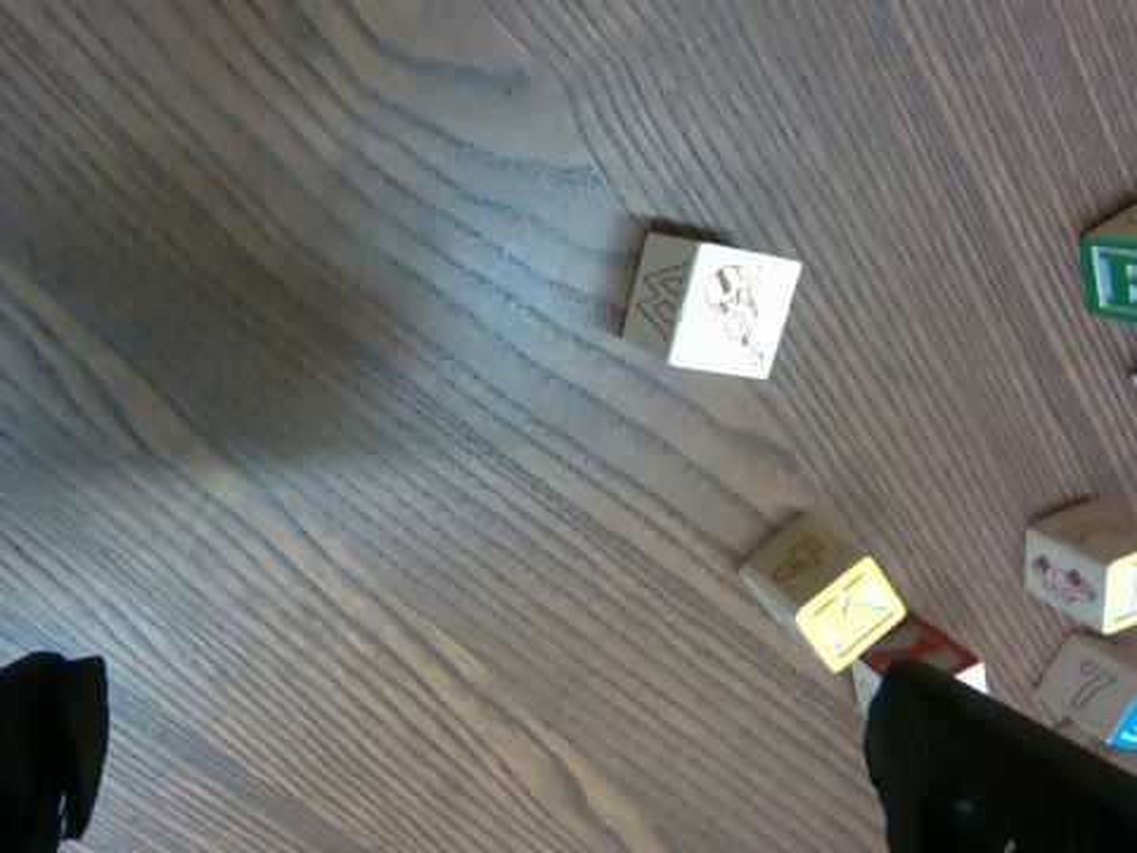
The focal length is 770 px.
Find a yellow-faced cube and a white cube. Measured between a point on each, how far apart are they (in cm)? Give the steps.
Yellow-faced cube: at (816, 579), depth: about 22.8 cm
White cube: at (709, 304), depth: about 18.7 cm
Gap across the image: about 8.8 cm
Depth gap = 22.8 - 18.7 = 4.1 cm
Straight-line distance = sqrt(gap across the image^2 + depth gap^2) = sqrt(8.8^2 + 4.1^2) = 9.7 cm
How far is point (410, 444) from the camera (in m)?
0.213
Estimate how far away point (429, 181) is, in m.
0.192
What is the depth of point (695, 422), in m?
0.232
